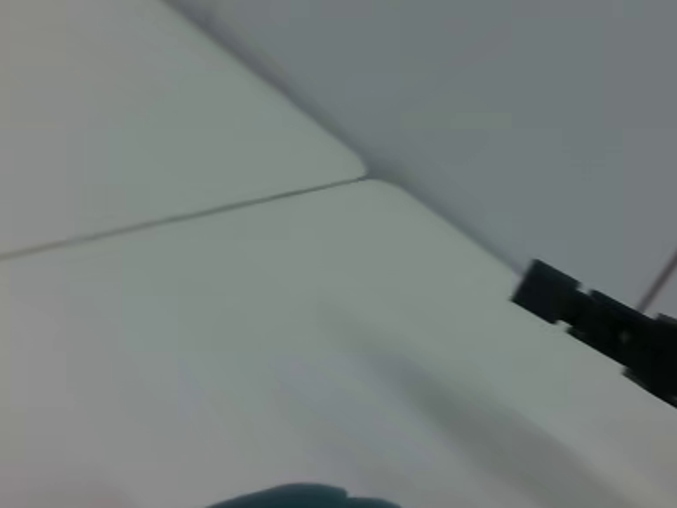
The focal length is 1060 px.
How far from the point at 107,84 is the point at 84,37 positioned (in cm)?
6.2

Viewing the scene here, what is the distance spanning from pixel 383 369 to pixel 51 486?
20.5cm

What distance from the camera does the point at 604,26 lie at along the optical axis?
0.651 metres

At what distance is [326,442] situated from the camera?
458 millimetres

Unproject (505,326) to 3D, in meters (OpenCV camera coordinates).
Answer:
(0.098, 0.042, 0.633)

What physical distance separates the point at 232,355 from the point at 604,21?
12.92 inches

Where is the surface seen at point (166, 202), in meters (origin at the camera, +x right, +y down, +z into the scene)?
(-0.093, -0.028, 0.569)

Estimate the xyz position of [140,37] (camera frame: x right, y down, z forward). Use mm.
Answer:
(-141, -154, 743)

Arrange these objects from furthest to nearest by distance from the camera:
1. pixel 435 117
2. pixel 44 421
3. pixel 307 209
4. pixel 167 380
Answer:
pixel 435 117 → pixel 307 209 → pixel 167 380 → pixel 44 421

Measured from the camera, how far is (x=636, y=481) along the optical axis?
0.552 meters

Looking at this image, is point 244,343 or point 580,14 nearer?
point 244,343

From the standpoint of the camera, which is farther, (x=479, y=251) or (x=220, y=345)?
(x=479, y=251)

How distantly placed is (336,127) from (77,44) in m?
0.192

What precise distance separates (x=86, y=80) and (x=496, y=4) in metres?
0.265

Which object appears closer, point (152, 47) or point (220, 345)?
point (220, 345)

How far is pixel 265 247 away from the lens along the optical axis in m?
0.577

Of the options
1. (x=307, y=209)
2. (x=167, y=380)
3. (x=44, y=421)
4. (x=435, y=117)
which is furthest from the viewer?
(x=435, y=117)

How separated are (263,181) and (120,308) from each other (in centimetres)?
19.5

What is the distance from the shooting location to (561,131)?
676mm

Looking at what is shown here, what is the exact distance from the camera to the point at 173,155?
617mm

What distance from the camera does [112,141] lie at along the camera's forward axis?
59.6 centimetres

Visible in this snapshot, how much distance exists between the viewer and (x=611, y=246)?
0.671m

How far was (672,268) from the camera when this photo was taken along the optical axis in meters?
0.654
